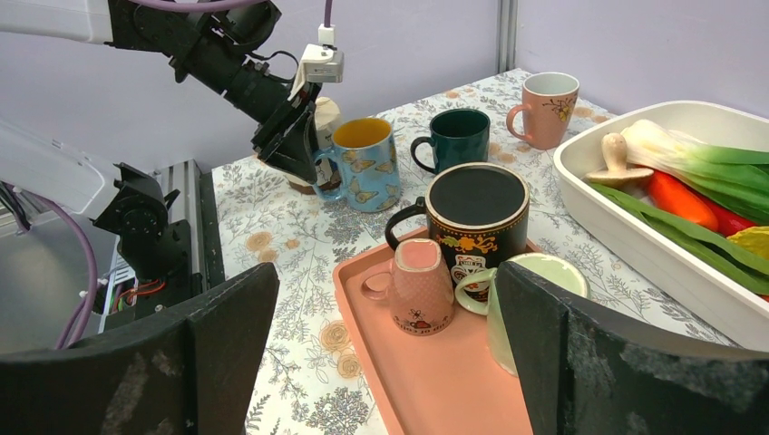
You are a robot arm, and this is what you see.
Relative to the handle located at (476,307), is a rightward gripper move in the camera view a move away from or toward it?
Toward.
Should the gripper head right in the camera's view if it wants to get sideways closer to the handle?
Yes.
